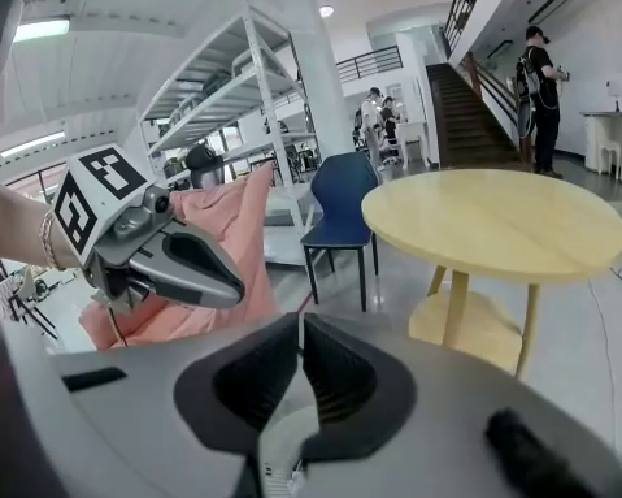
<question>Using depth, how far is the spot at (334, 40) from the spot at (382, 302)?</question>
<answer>approx. 8.23 m</answer>
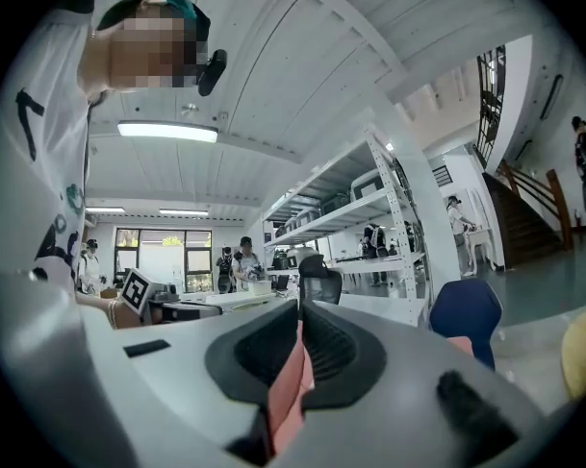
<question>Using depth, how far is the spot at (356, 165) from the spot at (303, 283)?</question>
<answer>approx. 1.16 m</answer>
